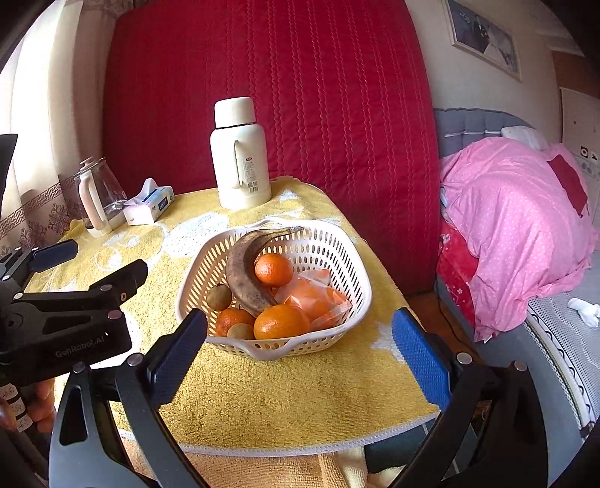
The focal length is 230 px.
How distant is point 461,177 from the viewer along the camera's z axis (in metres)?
0.998

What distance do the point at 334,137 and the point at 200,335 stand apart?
99.9cm

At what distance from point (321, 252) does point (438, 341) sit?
0.680 ft

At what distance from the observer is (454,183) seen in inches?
40.43

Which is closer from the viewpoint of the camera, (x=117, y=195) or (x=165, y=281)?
(x=165, y=281)

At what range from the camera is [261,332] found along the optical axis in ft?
0.552

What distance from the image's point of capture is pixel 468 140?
3.564 feet

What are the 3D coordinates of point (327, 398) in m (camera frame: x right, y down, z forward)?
(0.025, 0.128, 0.163)

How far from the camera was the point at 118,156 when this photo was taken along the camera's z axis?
34.12 inches

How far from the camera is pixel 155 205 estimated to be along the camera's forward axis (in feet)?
1.555

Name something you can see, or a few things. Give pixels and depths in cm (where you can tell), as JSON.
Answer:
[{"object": "clear wrapper", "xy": [319, 297]}, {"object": "pink duvet", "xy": [518, 225]}, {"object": "basket", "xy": [338, 248], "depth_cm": 25.9}, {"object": "banana", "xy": [244, 270], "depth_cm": 22.7}]

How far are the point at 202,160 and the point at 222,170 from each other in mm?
583

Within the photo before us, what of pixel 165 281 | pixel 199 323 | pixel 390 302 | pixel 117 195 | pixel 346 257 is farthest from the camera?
pixel 117 195

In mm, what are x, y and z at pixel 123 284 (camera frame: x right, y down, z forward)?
(-102, 22, 105)

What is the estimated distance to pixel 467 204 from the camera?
0.893m

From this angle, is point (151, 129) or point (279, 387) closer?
point (279, 387)

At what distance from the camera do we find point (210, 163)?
3.054 feet

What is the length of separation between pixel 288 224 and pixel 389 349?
0.600ft
